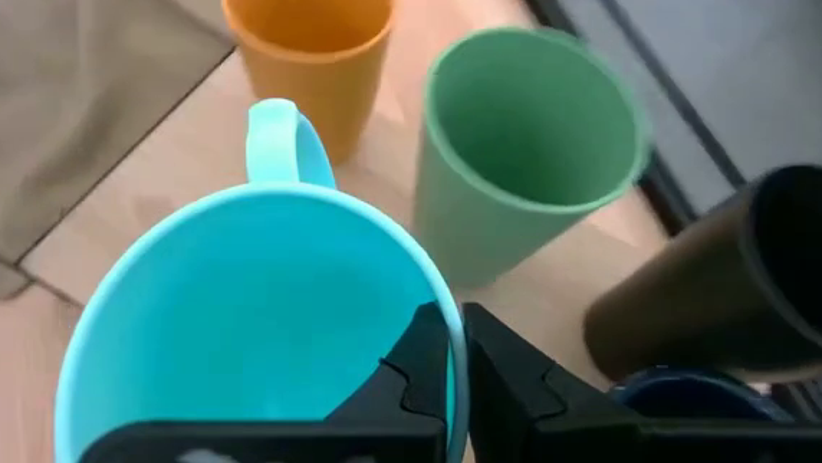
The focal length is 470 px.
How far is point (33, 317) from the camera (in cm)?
26.7
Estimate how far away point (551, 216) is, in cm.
15.2
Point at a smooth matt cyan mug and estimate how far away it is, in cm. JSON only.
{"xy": [252, 306], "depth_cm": 13.3}
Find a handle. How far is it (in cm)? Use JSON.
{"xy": [283, 148], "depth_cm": 11.5}
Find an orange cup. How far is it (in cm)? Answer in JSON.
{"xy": [309, 26], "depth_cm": 23.3}
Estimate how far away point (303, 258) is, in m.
0.13
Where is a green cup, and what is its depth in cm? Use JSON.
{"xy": [536, 147], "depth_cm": 21.6}
